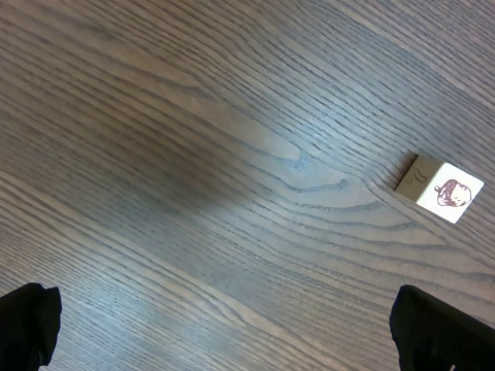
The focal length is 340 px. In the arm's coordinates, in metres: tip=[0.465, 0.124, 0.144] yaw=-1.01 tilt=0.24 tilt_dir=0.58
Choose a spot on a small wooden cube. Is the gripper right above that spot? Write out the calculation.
Small wooden cube: pixel (436, 186)
Spot straight below the gripper: (212, 189)
Error right in the image ~ 0.140 m
Error up in the image ~ 0.011 m
Image right, in the arm's axes = (cos(yaw), sin(yaw)) = (cos(-1.01), sin(-1.01)) = (0.532, -0.847)
Image up, in the arm's axes = (-sin(yaw), cos(yaw)) = (0.847, 0.532)
Move = error right * image right + error up * image up = 0.140 * (0.532, -0.847) + 0.011 * (0.847, 0.532) = (0.084, -0.113) m
Goal = tip + move = (0.465, 0.124) + (0.084, -0.113) = (0.549, 0.011) m
Distance to move = sqrt(0.084**2 + (-0.113)**2) = 0.141 m
Lined up (within 0.02 m)? 0.141 >= 0.02, so no
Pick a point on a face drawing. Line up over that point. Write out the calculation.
Face drawing: pixel (455, 196)
Spot straight below the gripper: (212, 189)
Error right in the image ~ 0.153 m
Error up in the image ~ 0.004 m
Image right, in the arm's axes = (cos(yaw), sin(yaw)) = (cos(-1.01), sin(-1.01)) = (0.532, -0.847)
Image up, in the arm's axes = (-sin(yaw), cos(yaw)) = (0.847, 0.532)
Move = error right * image right + error up * image up = 0.153 * (0.532, -0.847) + 0.004 * (0.847, 0.532) = (0.085, -0.127) m
Goal = tip + move = (0.465, 0.124) + (0.085, -0.127) = (0.550, -0.003) m
Distance to move = sqrt(0.085**2 + (-0.127)**2) = 0.153 m
Lined up already (within 0.02 m)? 0.153 >= 0.02, so no
